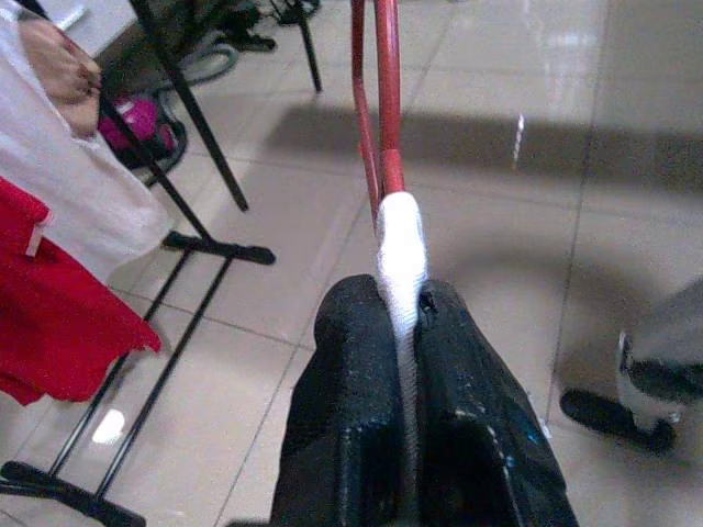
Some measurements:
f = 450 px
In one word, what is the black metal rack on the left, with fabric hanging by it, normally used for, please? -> Hanging
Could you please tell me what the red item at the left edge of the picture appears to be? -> A piece of red fabric
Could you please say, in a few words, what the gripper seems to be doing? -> Holding a white strap or cloth
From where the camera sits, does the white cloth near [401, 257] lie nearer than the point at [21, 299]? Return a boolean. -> true
